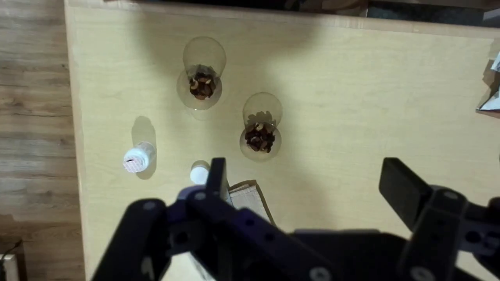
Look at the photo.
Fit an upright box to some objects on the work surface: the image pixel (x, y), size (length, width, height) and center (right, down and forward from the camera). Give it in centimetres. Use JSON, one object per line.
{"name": "white bottle cap", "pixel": [136, 160], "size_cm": [4.5, 4.2, 8.8], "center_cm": [-23.1, 3.3, 61.0]}
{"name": "white bottle", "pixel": [137, 159], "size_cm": [5.1, 4.1, 8.8], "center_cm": [-23.0, 3.4, 61.1]}

